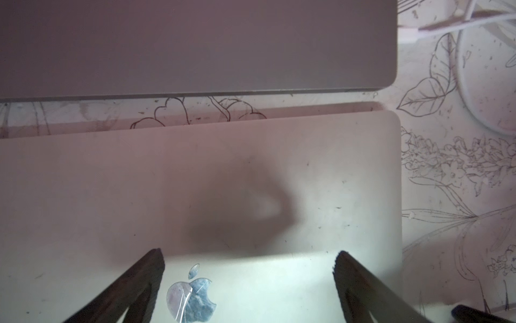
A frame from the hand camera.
Question: If the gripper were to line up with the laptop at x=95, y=48, would it shift left or right?
[a] right [b] left
Answer: b

Question: What is the depth gap between the gripper fingertips and the laptop at x=95, y=48, along the approach direction only?
[a] 60 mm [b] 28 mm
Answer: a

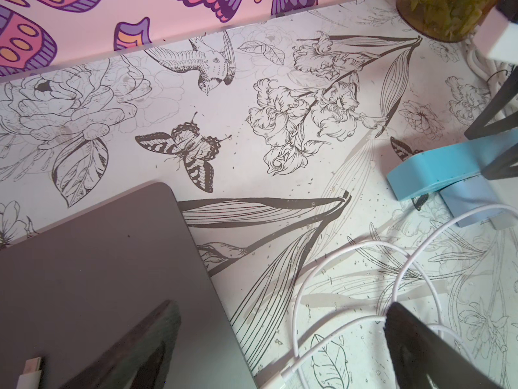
Question: If the gripper were to line up with the laptop, would it shift left or right?
[a] right [b] left
Answer: b

Question: What is the depth gap between the gripper fingertips and the laptop, along the approach direction only?
[a] 49 mm [b] 86 mm
Answer: a

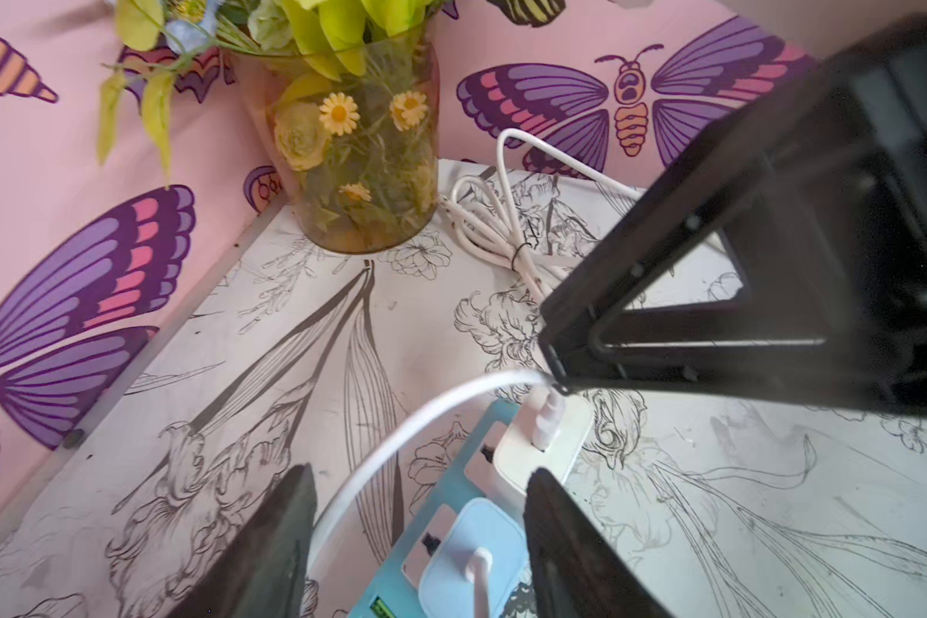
Question: If the gripper were to line up with the blue power strip, would it shift left or right?
[a] left [b] right
Answer: a

Question: What is the depth gap between the gripper fingertips and the blue power strip, along the approach direction only?
[a] 31 mm [b] 14 mm [c] 7 mm [d] 3 mm
Answer: a

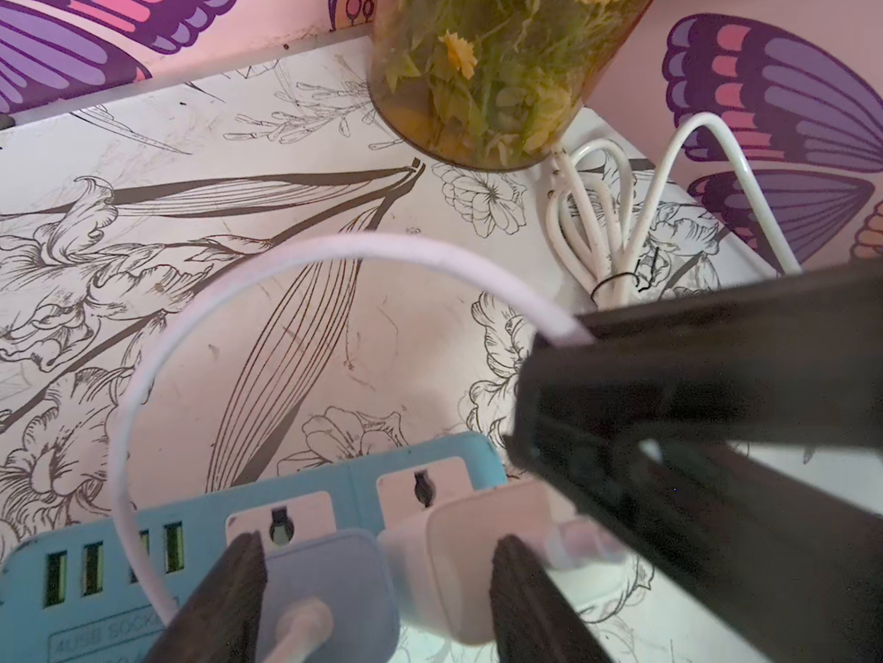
Question: If the gripper were to line up with the blue power strip, would it shift left or right?
[a] right [b] left
Answer: b

Question: What is the depth gap between the gripper fingertips and the blue power strip, along the approach direction only? Use millimetres. A rough figure will do.
Answer: 13 mm

